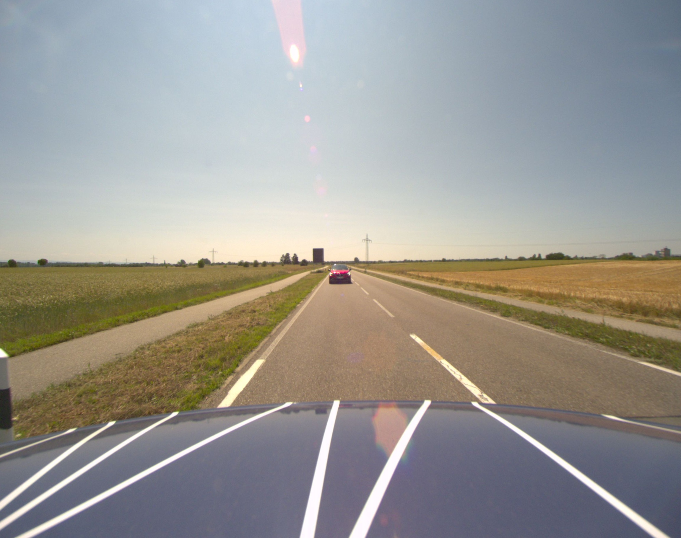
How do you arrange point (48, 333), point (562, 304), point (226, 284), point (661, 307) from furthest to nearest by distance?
point (226, 284) > point (562, 304) > point (661, 307) > point (48, 333)

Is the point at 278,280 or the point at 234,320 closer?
the point at 234,320

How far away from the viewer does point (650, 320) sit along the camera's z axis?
33.0 feet

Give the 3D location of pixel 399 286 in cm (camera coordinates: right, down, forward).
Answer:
(409, 123, 1894)

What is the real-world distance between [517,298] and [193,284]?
65.5 ft

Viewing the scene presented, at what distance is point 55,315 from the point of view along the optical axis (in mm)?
8622

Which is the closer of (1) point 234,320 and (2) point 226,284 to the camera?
(1) point 234,320

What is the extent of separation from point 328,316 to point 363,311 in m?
1.35

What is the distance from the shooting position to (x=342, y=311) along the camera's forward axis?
9.42 meters

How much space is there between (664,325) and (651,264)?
69830 millimetres

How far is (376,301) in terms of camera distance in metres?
11.6

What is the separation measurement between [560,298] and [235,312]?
1615 cm

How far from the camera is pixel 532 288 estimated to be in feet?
55.0

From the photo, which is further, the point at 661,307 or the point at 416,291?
the point at 416,291

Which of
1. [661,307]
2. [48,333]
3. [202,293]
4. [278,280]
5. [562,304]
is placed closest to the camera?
[48,333]

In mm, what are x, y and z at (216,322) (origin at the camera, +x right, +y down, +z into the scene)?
(-4107, 1737, 8808)

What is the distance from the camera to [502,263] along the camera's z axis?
72366 millimetres

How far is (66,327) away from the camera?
8750 millimetres

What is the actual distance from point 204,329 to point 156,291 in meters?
8.15

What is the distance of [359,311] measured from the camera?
9.33 m

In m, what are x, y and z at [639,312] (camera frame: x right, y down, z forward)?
(11.59, 1.69, 10.61)

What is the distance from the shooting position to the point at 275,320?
809 cm

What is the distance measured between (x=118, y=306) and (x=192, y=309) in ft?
9.02
